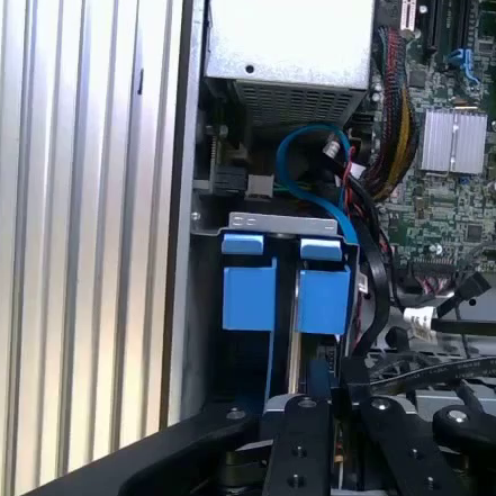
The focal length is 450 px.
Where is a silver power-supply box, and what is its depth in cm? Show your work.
Pixel: (289, 26)
Edges: (207, 46), (370, 46)
Size in pixels = 370 − 207 = 163 px
Actual size ≈ 6.2 cm
Depth = focal length × actual size ÷ size in pixels = 450 × 6.2 ÷ 163 = 17.1 cm
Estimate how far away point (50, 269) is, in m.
0.333
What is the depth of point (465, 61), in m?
0.302
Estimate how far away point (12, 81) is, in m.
0.324
